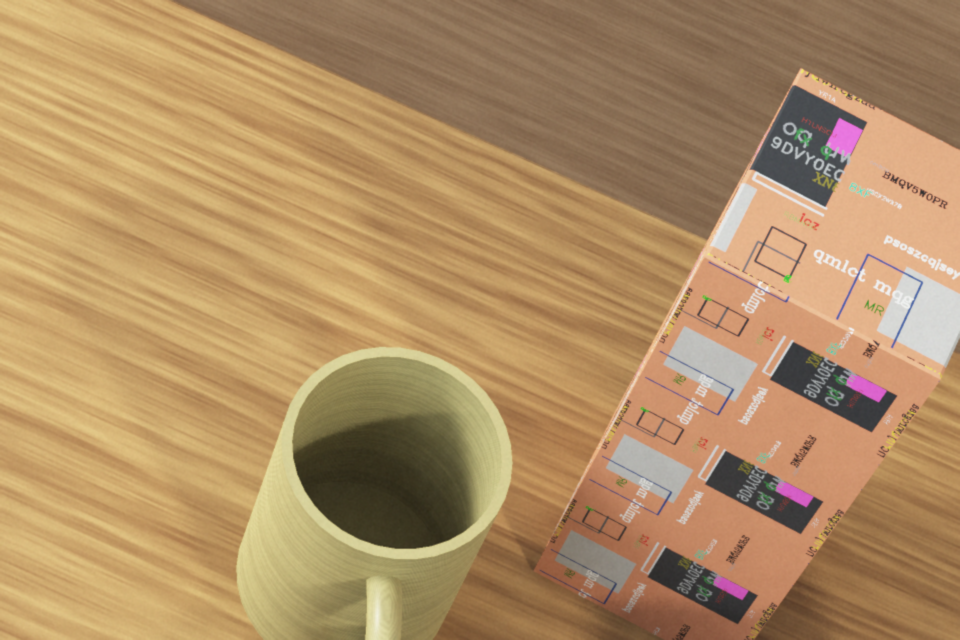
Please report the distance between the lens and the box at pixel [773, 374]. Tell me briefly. 0.891 m from the camera.
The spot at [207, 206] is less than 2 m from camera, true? Yes.
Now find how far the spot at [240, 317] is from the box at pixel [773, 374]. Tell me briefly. Around 0.225 m.
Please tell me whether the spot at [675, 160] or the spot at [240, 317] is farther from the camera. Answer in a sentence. The spot at [675, 160] lies farther out.
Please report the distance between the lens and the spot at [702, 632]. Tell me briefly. Roughly 1.019 m from the viewpoint.
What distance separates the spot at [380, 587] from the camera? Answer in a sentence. It's roughly 0.938 m from the lens.
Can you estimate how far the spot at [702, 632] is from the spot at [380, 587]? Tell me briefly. About 0.126 m, straight-line.
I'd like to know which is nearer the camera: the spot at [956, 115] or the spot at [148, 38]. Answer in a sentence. Pretty sure it's the spot at [148, 38].
